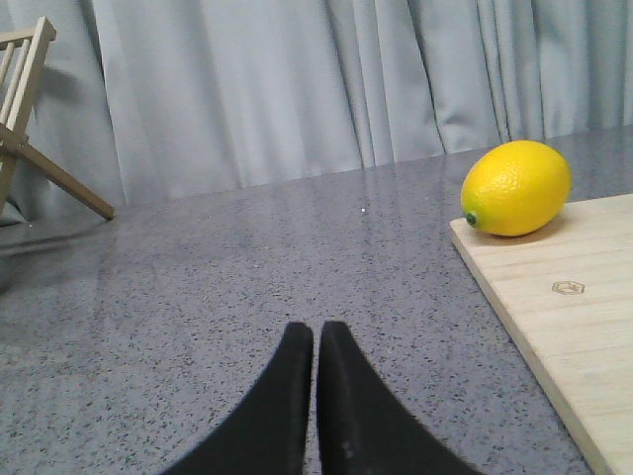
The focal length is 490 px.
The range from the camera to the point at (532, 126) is 72.0 centimeters.
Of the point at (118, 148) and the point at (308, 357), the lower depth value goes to the point at (308, 357).
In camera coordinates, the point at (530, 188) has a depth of 33.3 centimeters.
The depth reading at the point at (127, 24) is 66.0 centimeters.
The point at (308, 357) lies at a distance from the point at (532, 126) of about 72.0 centimeters.
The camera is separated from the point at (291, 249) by 47.0 centimeters.
